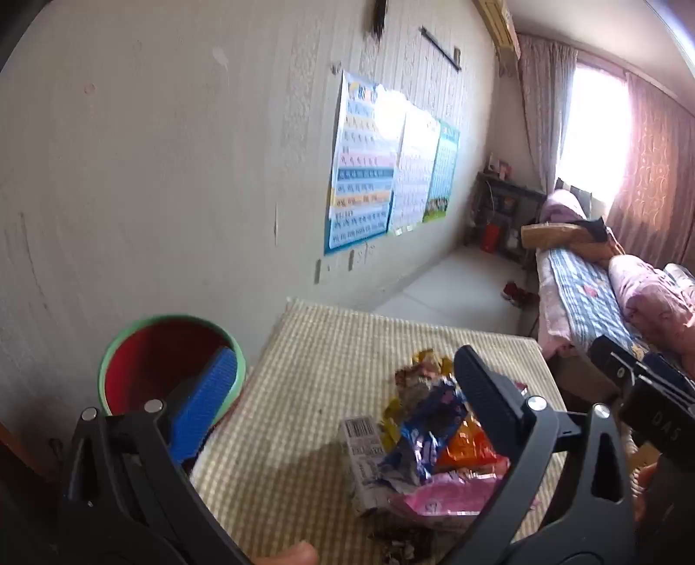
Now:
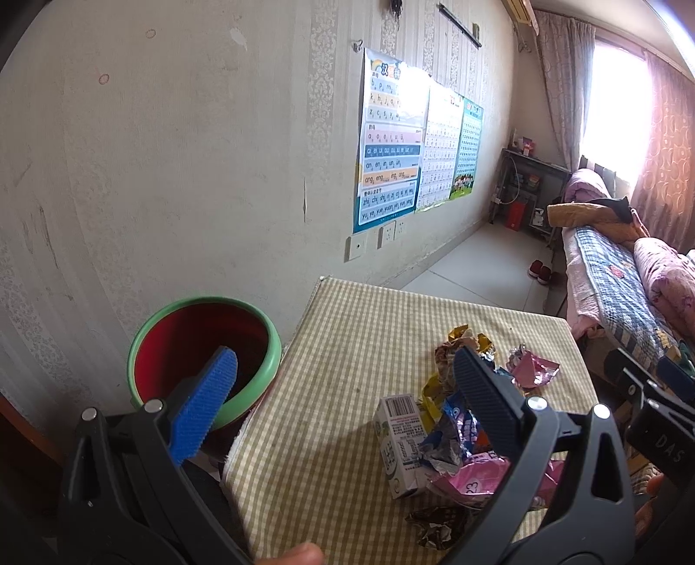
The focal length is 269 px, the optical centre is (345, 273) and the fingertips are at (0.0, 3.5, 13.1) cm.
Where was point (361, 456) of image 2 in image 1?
[323, 475]
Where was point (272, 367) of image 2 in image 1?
[236, 386]
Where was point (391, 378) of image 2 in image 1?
[353, 399]
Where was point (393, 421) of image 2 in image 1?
[352, 442]
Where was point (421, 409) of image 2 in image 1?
[382, 430]
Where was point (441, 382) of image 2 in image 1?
[401, 405]
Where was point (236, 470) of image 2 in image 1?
[200, 484]
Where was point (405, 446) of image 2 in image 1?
[365, 466]
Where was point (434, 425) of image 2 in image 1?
[394, 446]
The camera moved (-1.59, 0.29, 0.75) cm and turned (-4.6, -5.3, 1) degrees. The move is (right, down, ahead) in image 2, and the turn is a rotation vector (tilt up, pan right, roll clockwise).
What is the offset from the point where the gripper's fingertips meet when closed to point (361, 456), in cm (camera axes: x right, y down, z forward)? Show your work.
Same point in image 1: (323, 475)
Lens distortion: too large to triangulate
Depth: about 24.4 cm
Right of the camera: about 1.7 cm
Down from the camera: about 20.2 cm
Offset = (right, down, depth) - fingertips = (1.7, 20.2, 24.4) - (0.0, 3.5, 13.1) = (1.7, 16.7, 11.3) cm
Would closing now pinch that exact spot? no
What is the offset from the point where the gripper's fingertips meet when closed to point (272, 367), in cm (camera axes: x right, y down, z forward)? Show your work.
Same point in image 1: (236, 386)
Lens distortion: too large to triangulate
Depth: about 30.0 cm
Right of the camera: about -8.8 cm
Down from the camera: about 11.2 cm
Offset = (right, down, depth) - fingertips = (-8.8, 11.2, 30.0) - (0.0, 3.5, 13.1) = (-8.8, 7.7, 16.9) cm
Would closing now pinch that exact spot? no
